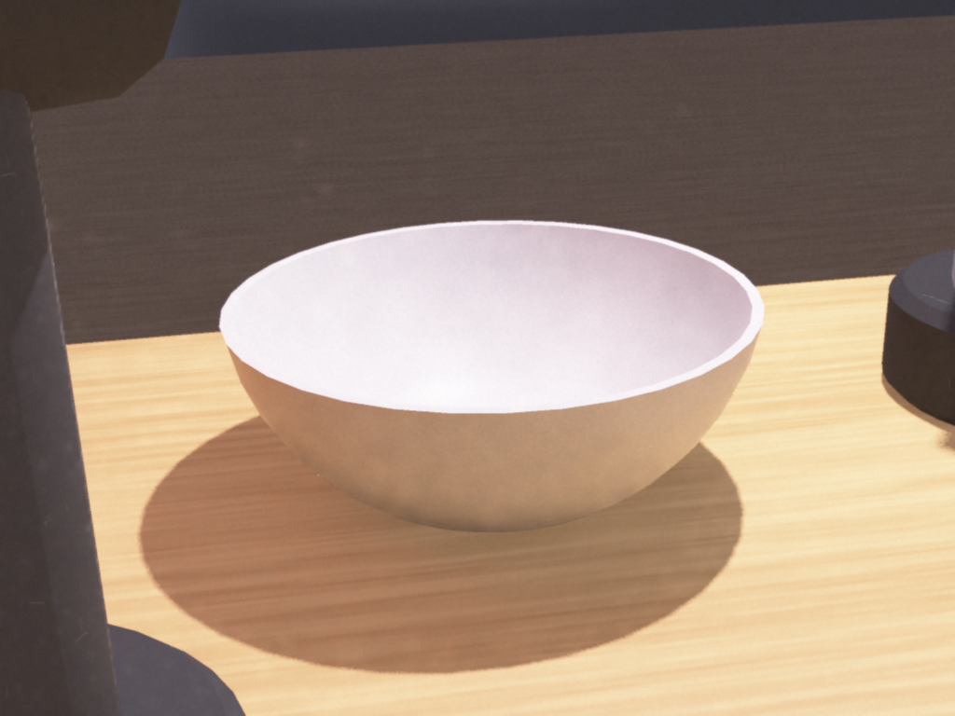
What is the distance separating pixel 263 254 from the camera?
2537 mm

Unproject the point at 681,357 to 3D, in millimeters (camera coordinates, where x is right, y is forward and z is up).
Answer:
(60, 408, 0)

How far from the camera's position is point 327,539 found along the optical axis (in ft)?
1.209

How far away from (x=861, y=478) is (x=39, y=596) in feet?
0.846

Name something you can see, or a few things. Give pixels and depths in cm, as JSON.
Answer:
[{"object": "bowl", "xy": [492, 351], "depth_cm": 44.1}]

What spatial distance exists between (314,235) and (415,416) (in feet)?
7.716

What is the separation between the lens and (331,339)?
42.2 cm

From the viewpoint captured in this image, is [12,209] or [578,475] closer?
[12,209]

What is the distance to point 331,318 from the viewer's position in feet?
1.393

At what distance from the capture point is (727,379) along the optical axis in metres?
0.342

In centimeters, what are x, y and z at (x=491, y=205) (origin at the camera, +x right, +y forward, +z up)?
(2.7, 279.0, 30.8)

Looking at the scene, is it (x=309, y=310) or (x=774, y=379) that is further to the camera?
(x=774, y=379)

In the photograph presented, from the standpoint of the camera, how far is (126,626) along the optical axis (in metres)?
0.332

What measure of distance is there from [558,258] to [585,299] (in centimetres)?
1.6

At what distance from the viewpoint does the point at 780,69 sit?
157.42 inches

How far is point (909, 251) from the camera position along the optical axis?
246.1cm

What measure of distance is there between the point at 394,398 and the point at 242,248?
2194 millimetres

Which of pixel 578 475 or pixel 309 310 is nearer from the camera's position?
pixel 578 475
